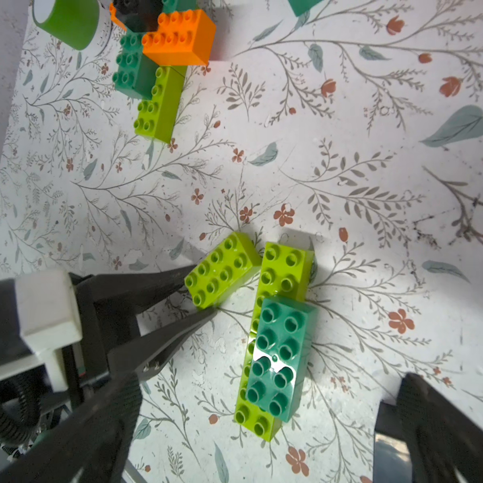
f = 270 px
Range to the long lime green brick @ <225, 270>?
Close to 20.4 cm.

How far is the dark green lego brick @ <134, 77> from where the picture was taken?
That's 25.1 cm.

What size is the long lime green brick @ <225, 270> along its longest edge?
I'd say 6.6 cm.

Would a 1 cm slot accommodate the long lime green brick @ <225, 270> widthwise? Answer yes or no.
No

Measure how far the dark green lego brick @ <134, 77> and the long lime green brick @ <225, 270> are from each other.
Around 19.2 cm, point to point.

